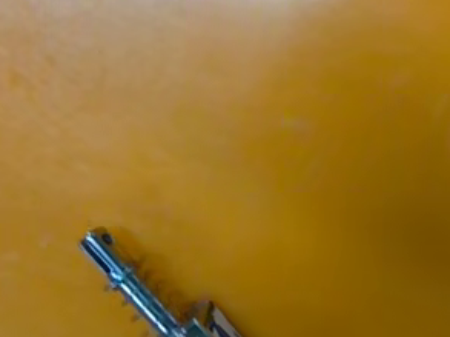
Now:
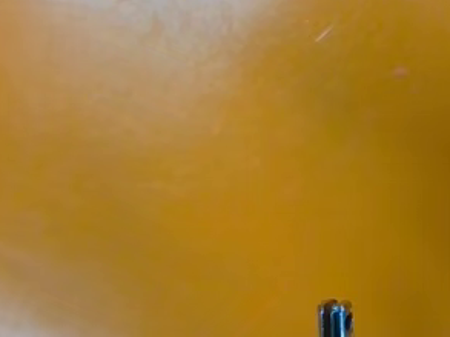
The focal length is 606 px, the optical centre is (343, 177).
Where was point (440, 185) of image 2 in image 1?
[349, 256]
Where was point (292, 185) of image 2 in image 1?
[177, 257]
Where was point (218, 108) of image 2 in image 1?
[89, 168]
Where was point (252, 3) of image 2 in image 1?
[129, 48]
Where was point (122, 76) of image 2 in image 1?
out of view
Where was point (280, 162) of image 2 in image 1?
[162, 230]
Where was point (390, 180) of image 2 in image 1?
[292, 251]
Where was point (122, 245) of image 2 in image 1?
out of view
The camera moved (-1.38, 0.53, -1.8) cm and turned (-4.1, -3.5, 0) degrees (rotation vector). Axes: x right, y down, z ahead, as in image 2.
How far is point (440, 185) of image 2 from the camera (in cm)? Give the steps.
Match in image 1: (349, 256)
Lens distortion: small
With the camera's turn undone = (349, 256) rotated by (4.1, 3.5, 0) degrees = (386, 212)
Disparity in x = 386 - 440 = -54 px
Pixels from centre = 386 - 343 = 43 px
Depth = (focal length × move right - pixels from centre × move ahead) / disparity = (606 × (-1.38) - 43 × (-1.8)) / (-54) = (-836.28 - (-77.4)) / (-54) = -758.88 / (-54) = 14.1 cm
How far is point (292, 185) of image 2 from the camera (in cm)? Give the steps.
Match in image 1: (177, 257)
Lens distortion: small
With the camera's turn undone = (177, 257) rotated by (4.1, 3.5, 0) degrees = (217, 212)
Disparity in x = 217 - 292 = -75 px
Pixels from centre = 217 - 343 = -126 px
Depth = (focal length × move right - pixels from centre × move ahead) / disparity = (606 × (-1.38) - (-126) × (-1.8)) / (-75) = (-836.28 - 226.8) / (-75) = -1063.08 / (-75) = 14.2 cm
